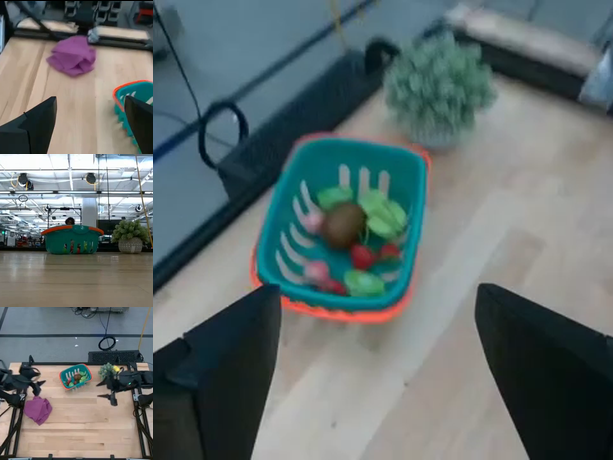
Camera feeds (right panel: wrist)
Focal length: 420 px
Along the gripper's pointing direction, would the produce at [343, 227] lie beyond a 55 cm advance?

no

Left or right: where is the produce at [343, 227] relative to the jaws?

left

